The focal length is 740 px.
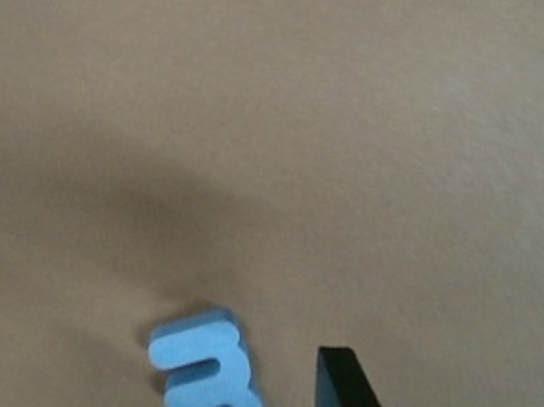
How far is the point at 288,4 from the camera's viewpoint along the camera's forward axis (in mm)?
181

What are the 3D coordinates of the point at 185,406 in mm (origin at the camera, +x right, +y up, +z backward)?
(-23, -53, -199)

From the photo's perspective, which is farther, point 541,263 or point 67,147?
point 541,263

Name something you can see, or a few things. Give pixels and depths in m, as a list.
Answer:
- small blue letter (208, 387): 0.198 m

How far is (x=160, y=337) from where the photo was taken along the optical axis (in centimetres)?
19.4

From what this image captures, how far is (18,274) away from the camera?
191 mm

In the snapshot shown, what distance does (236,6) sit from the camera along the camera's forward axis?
0.179m

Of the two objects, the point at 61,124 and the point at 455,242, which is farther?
the point at 455,242

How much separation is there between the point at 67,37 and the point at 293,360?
10.5cm

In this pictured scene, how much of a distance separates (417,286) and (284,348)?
1.54 inches

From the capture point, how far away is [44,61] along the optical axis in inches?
6.97

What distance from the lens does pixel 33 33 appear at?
0.175 metres

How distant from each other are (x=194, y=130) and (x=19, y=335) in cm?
7.3

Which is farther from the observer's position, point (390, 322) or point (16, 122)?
point (390, 322)

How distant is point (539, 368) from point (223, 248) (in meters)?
0.092

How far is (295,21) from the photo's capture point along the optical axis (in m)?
0.182

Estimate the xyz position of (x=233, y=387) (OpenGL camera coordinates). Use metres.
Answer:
(-0.011, -0.047, -0.199)

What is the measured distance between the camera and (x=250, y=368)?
0.649ft
